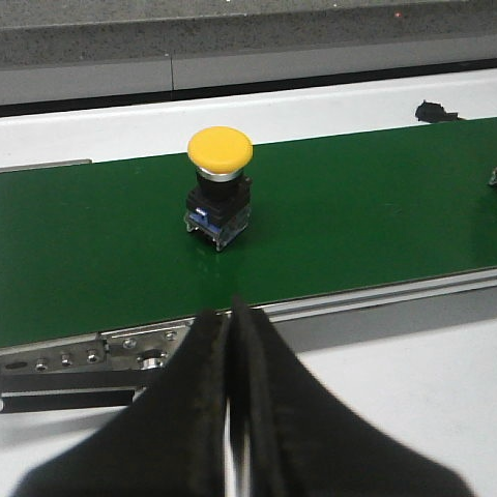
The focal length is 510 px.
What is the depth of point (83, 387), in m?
0.29
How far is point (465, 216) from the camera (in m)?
0.36
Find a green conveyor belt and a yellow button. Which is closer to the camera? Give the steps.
Green conveyor belt: at (86, 249), depth ≈ 33.5 cm
Yellow button: at (220, 149), depth ≈ 28.5 cm
Comparison: 28.5 < 33.5
Closer to the camera: yellow button
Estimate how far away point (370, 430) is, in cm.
7.0
